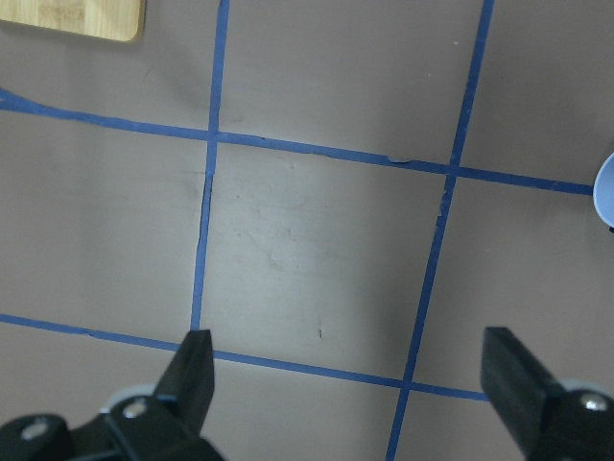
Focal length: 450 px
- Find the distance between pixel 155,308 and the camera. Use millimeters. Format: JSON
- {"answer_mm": 489}
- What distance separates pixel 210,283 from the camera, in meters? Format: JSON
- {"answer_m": 0.479}
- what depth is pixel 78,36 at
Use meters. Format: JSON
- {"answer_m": 0.428}
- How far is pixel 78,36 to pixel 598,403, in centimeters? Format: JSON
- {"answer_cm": 49.2}
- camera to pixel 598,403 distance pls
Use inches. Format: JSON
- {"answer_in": 3.8}
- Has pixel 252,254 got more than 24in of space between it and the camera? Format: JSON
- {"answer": false}
